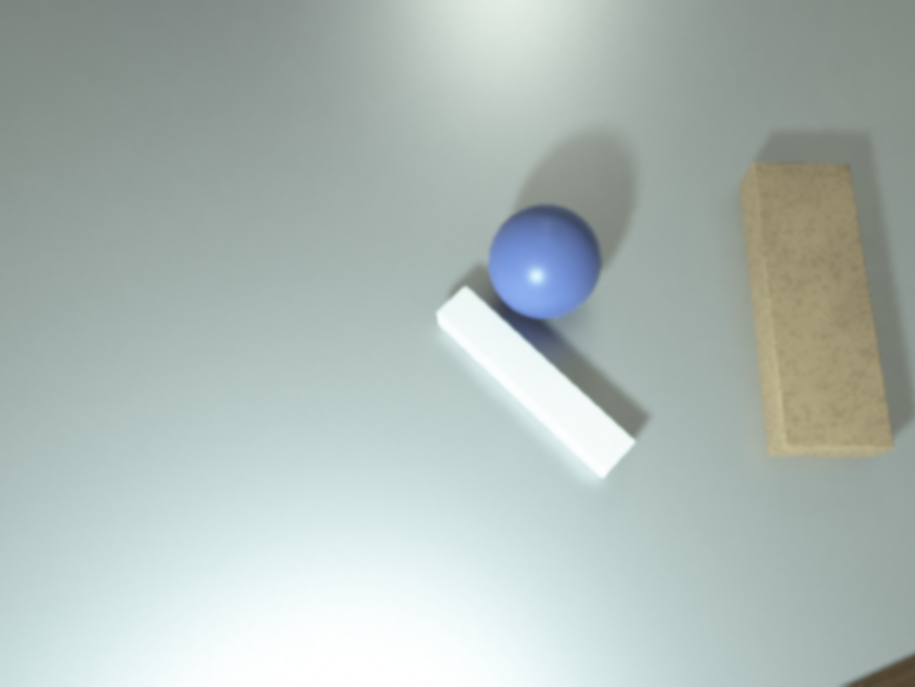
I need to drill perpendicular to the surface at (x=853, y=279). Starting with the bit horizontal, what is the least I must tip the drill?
90°
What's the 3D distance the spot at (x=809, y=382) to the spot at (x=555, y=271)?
6 inches
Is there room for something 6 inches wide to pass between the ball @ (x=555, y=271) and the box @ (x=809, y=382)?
No
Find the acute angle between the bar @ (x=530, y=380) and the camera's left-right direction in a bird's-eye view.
45°
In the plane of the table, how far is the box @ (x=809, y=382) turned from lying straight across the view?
89°
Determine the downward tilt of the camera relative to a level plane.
71°
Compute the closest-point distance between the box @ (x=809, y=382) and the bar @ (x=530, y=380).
3 inches
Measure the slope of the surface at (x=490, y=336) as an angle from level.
0°
